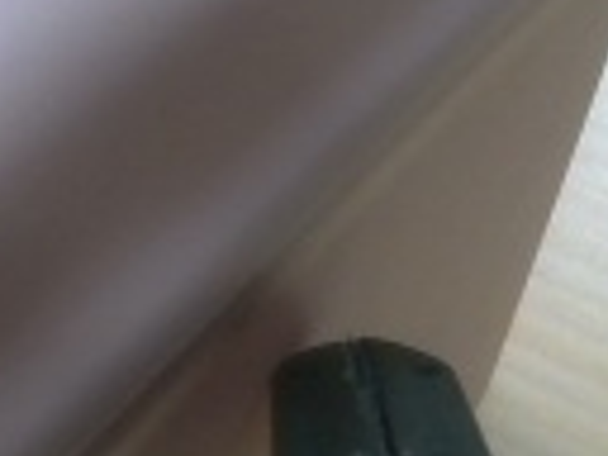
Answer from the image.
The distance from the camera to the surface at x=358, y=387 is 103 mm.
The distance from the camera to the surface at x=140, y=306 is 79 mm.
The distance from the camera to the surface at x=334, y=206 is 94 mm.
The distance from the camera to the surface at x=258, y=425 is 119 mm.
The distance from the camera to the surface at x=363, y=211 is 105 mm.
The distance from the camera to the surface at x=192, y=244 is 82 mm.
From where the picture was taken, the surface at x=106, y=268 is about 76 mm away.
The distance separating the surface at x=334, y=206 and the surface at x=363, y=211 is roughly 11 mm.
